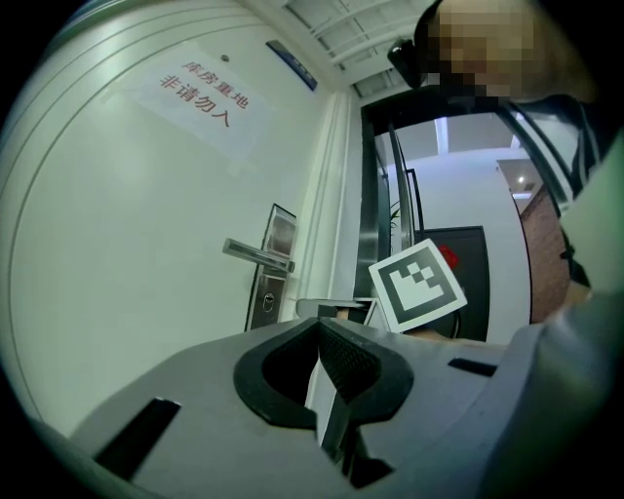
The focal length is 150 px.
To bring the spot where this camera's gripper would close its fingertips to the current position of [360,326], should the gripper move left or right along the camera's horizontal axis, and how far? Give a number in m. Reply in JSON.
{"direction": "right", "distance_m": 0.024}

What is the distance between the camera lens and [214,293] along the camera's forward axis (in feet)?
0.68

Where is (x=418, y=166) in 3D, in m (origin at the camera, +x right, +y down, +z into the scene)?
(2.890, -2.251, 3.239)

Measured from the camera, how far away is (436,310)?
0.289 feet

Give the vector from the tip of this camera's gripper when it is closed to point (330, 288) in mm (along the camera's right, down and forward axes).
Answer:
(33, 52, 253)

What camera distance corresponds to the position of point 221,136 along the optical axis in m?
0.21

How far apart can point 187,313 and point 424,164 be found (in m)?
5.02

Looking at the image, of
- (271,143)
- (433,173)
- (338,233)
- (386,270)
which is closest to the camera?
(386,270)

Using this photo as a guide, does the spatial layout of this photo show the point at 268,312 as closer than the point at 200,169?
No

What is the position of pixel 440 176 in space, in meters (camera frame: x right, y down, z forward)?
(3.274, -1.838, 2.893)

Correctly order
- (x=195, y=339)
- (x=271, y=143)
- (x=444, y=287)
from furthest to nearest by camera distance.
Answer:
(x=271, y=143)
(x=195, y=339)
(x=444, y=287)

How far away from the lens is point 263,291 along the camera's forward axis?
0.890 ft

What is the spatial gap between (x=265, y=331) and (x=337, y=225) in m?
0.36

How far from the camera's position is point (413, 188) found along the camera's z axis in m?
1.25

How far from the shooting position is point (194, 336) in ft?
0.57

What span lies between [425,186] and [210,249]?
440.8 centimetres

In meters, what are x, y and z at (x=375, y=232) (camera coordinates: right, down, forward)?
(0.245, -0.060, 0.555)

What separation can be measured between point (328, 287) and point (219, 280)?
244 millimetres

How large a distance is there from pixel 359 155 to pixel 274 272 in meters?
0.73

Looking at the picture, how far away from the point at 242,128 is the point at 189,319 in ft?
1.23

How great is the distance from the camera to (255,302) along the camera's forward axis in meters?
0.26

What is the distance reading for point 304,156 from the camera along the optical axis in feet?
1.29

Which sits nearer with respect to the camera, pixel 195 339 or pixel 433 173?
pixel 195 339

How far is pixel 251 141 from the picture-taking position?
10.30 inches

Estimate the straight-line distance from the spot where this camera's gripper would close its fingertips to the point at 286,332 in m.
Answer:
0.04

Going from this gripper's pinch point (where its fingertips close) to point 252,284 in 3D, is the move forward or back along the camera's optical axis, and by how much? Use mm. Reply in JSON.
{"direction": "forward", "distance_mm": 153}

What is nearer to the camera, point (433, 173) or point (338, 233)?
point (338, 233)
